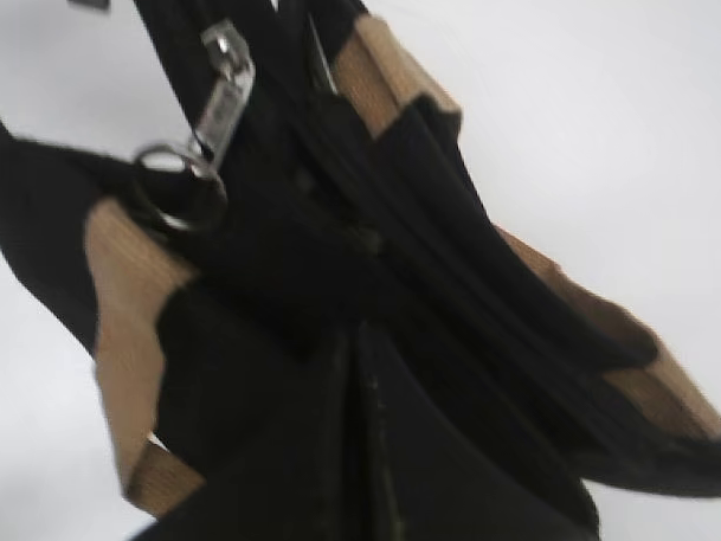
Which sits in front relative to the camera, the spot at (11, 484) or the spot at (690, 529)?
Answer: The spot at (11, 484)
What's the camera depth reading for the spot at (665, 504)? (Unit: centimeters)
Answer: 34.3cm
What's the camera's distance to the spot at (625, 536)? (Unit: centimeters)
Answer: 33.6cm
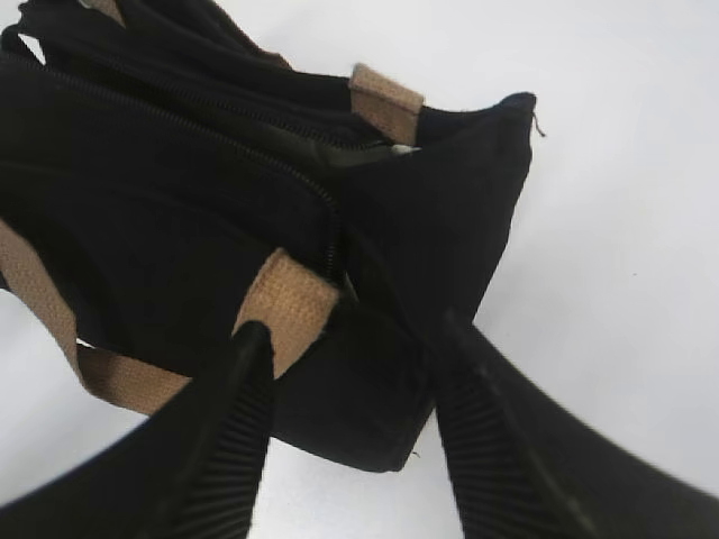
What's the camera depth reading for the spot at (478, 481)? (Unit: centimeters)
Answer: 9.5cm
What's the camera's distance to the spot at (674, 118)? (Unit: centimeters)
Answer: 36.4cm
